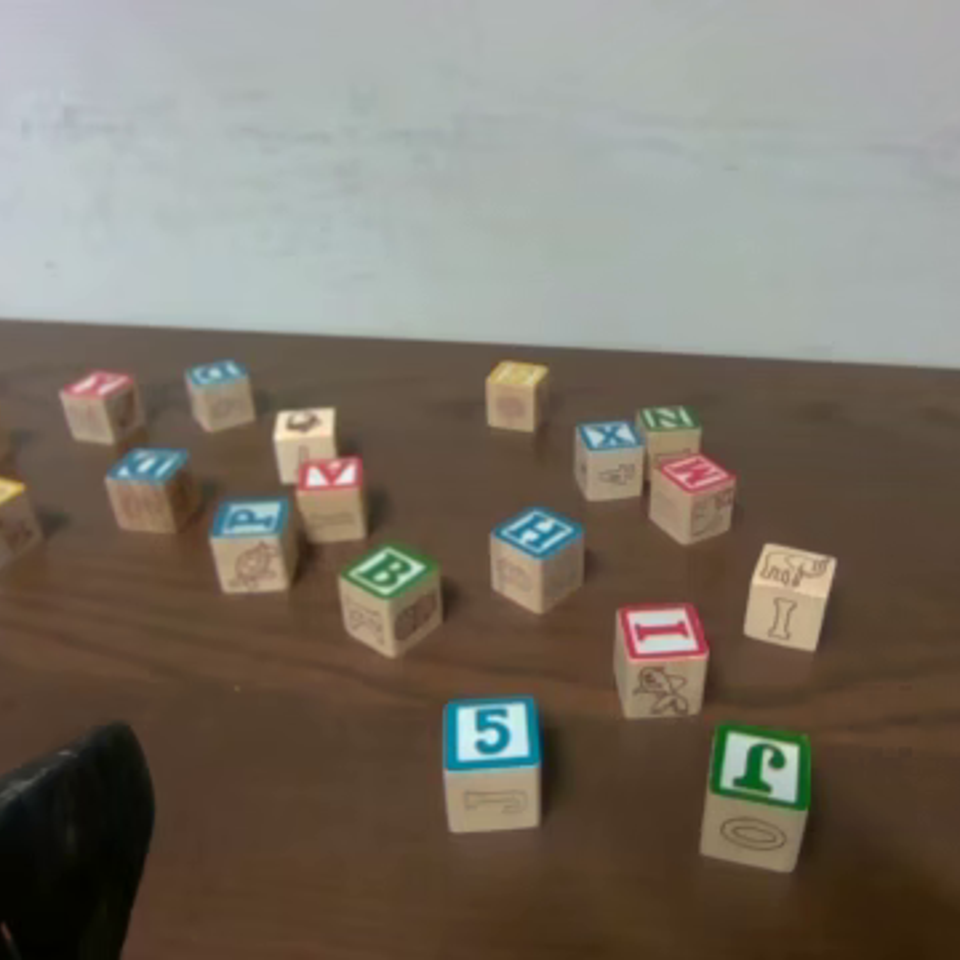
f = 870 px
Q1. Could you estimate how far the block seen at <489, 729> is from the fingertips of the gripper? Give it in inches. Just the number.
A1. 7.4

Q2. if the hand moves 19 in straight ahead, does it still fall short of the cube seen at <537, 537>
A2. no

Q3. Tell me the sideways distance I'd have to cover to line up with the cube seen at <537, 537>. Give it in inches.
A3. left: 0.6

